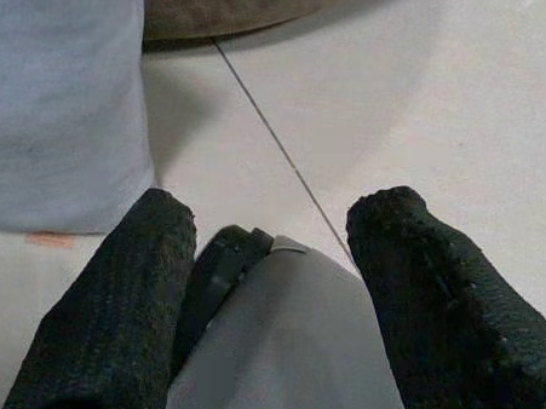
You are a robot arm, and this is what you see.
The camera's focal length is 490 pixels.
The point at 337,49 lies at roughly 595 mm from the camera.
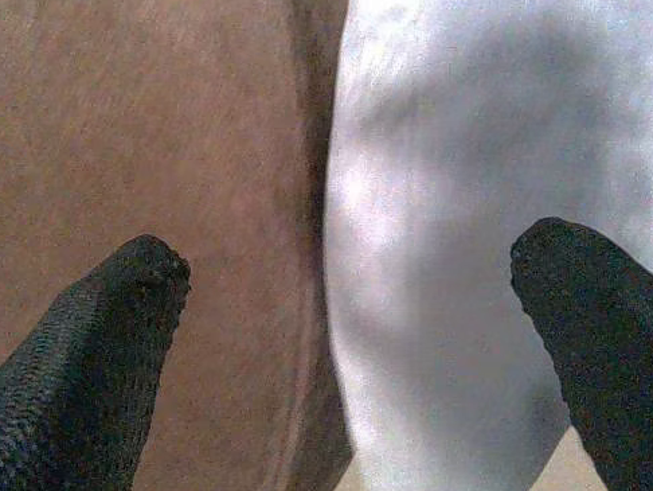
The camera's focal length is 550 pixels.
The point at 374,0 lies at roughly 158 mm from the camera.
